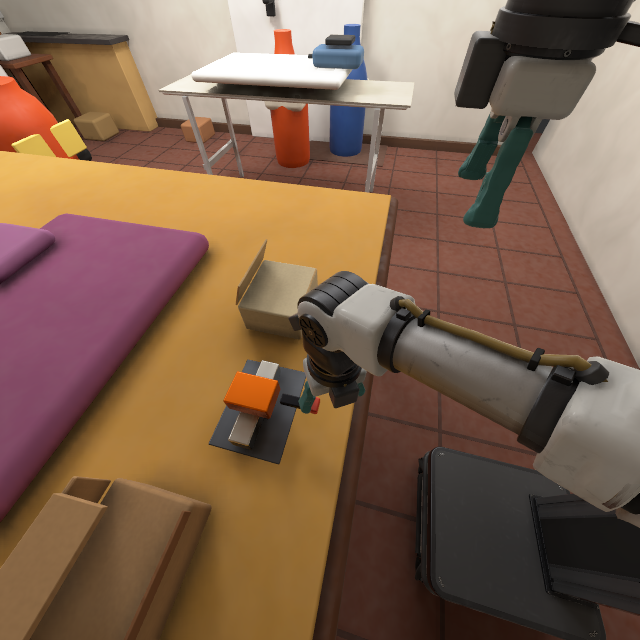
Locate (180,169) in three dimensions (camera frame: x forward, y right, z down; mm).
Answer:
(2844, -1458, -1573)

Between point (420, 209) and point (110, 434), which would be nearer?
point (110, 434)

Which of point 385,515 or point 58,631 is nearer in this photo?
point 58,631

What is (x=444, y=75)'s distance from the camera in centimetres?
259.1

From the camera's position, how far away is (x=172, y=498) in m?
0.35

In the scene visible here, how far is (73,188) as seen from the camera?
3.266ft

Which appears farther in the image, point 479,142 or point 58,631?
point 58,631

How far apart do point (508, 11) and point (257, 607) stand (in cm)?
60.8

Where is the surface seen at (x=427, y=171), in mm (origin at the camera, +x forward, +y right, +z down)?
(2751, 1087, -1501)

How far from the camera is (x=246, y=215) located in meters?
0.88

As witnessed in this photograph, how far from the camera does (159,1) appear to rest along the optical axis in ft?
8.78

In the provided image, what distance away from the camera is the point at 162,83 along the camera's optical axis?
3.23 metres

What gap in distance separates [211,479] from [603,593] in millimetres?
914

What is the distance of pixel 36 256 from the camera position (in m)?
0.67

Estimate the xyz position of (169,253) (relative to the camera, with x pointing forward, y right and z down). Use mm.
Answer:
(673, -372, -164)

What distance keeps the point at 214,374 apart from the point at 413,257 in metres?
1.77

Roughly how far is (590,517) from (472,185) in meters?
2.70

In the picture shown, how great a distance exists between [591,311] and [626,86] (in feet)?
5.32

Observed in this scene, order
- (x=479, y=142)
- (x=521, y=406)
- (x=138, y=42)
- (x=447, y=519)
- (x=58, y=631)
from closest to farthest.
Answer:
(x=521, y=406) < (x=479, y=142) < (x=58, y=631) < (x=447, y=519) < (x=138, y=42)

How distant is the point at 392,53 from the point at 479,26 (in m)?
0.72

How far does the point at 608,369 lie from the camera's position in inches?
5.51

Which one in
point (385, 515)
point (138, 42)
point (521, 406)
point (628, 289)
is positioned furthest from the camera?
point (138, 42)

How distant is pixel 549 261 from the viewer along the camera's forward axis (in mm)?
1923
